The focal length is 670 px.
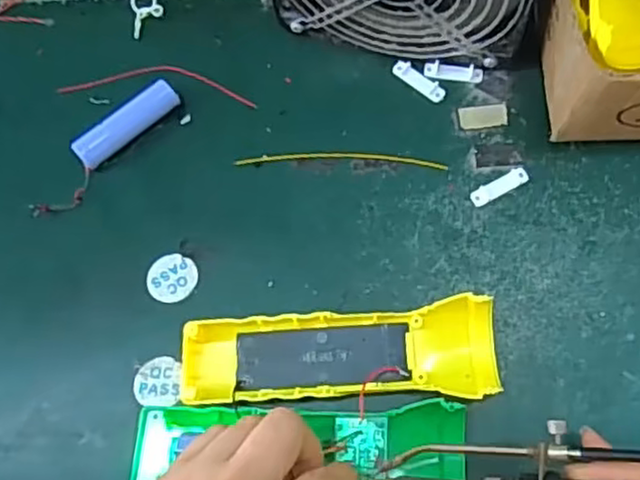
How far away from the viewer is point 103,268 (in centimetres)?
40.0

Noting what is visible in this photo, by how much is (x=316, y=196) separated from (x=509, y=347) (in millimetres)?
142

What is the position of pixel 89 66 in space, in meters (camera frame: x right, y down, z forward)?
(-0.146, -0.112, 0.447)

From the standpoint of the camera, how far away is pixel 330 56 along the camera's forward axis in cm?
43.1

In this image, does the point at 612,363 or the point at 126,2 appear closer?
the point at 612,363

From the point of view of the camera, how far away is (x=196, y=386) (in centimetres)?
35.9

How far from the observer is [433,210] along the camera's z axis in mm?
396

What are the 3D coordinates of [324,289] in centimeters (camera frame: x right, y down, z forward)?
(0.4, 2.8, 38.8)

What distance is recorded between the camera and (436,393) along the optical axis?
0.34m

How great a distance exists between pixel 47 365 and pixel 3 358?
24 mm

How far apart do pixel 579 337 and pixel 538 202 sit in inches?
3.25

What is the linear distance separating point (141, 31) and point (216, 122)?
8.5 centimetres

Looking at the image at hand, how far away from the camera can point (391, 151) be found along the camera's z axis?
41.1 cm

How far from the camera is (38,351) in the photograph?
38.9cm

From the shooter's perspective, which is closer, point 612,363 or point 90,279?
point 612,363

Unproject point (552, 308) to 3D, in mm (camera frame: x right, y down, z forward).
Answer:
(132, 39, 373)

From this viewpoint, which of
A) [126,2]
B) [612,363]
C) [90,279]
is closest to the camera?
[612,363]

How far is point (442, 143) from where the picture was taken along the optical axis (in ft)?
1.34

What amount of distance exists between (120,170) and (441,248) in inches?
7.80

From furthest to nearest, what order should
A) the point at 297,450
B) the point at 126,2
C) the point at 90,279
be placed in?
the point at 126,2
the point at 90,279
the point at 297,450

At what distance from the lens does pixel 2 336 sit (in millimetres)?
392

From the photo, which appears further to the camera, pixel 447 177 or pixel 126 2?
pixel 126 2

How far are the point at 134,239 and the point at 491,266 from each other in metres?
0.21
